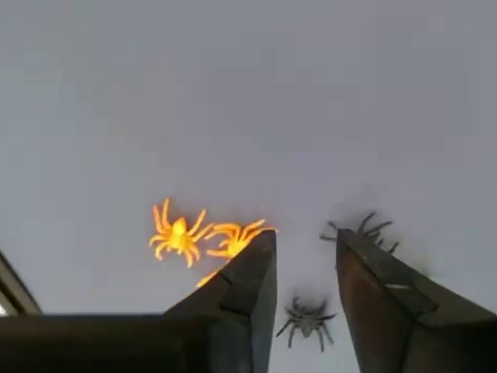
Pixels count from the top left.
In the image, the sideways direction away from the orange plastic spider located at (x=179, y=238) for the gripper is right.
Carrying the orange plastic spider located at (x=179, y=238) to the black spider located at (x=305, y=317) means a horizontal move to the right in the frame.
The way the orange plastic spider located at (x=179, y=238) must go, vertically in the frame, to land at the black spider located at (x=305, y=317) is down.
